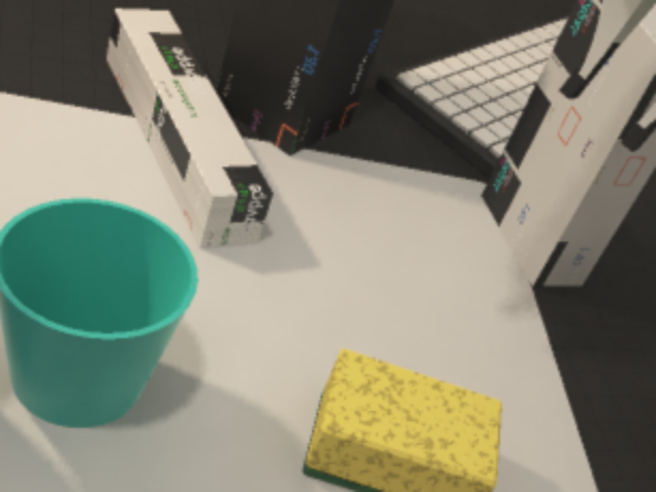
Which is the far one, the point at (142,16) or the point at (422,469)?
point at (142,16)
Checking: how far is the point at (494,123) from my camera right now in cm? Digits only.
76.3
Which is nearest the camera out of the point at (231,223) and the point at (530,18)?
point at (231,223)
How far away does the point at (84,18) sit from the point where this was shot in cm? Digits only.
73.9
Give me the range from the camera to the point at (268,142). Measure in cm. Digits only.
69.2
